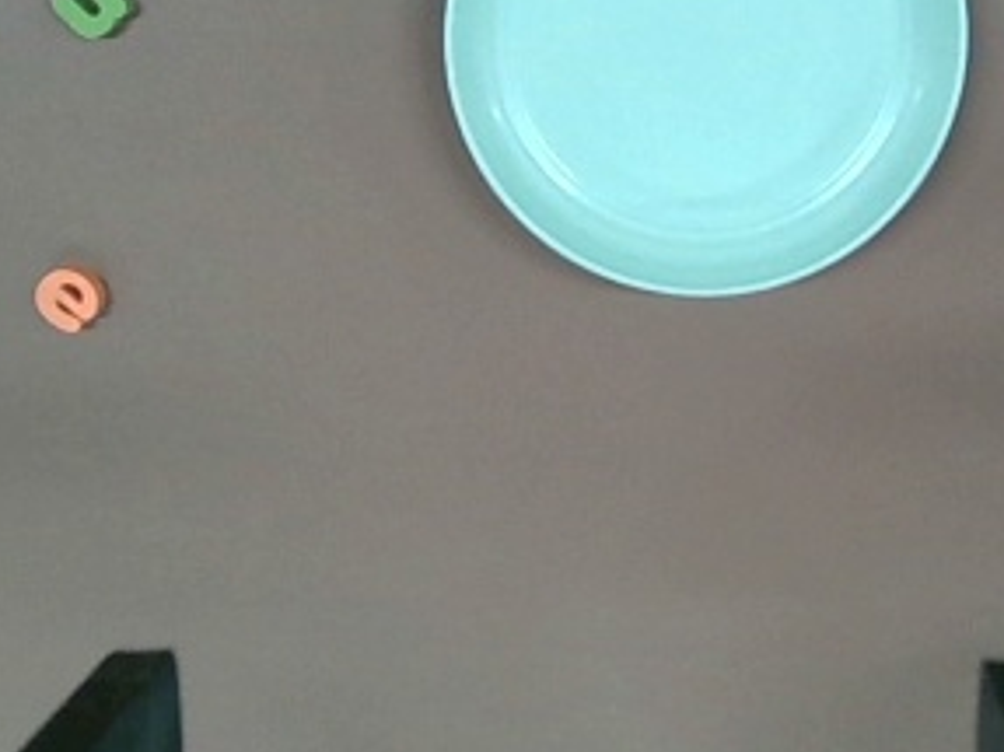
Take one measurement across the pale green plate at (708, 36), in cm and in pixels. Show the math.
Actual size ≈ 19.8 cm
Edge pixels: (446, 36), (967, 36)
Apparent size = 967 − 446 = 521 px
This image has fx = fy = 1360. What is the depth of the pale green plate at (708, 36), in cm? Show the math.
Depth = focal length × actual size ÷ apparent size = 1360 × 19.8 ÷ 521 = 51.7 cm
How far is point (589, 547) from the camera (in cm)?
59.3
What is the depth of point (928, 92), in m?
0.527
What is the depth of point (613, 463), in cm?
58.3
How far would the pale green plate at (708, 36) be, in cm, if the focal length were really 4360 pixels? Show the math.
Depth = focal length × actual size ÷ apparent size = 4360 × 19.8 ÷ 521 = 165.7 cm
